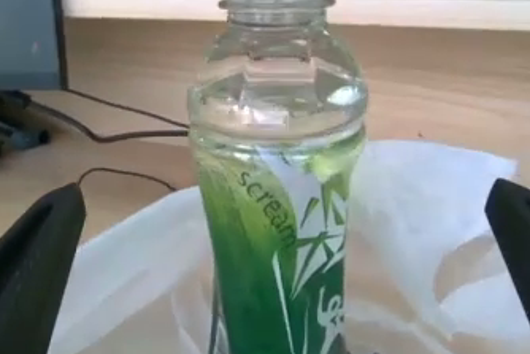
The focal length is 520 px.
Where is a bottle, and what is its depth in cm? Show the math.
Pixel: (278, 251)
Opposite edges: (200, 190), (349, 190)
Size in the image = 349 − 200 = 149 px
True size ≈ 5.3 cm
Distance from the camera = focal length × true size ÷ size in the image = 520 × 5.3 ÷ 149 = 18.5 cm
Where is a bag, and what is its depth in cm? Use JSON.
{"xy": [462, 235], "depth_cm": 21.5}
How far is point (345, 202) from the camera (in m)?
0.189
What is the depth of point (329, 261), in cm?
19.7
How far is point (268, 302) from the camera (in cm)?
19.5
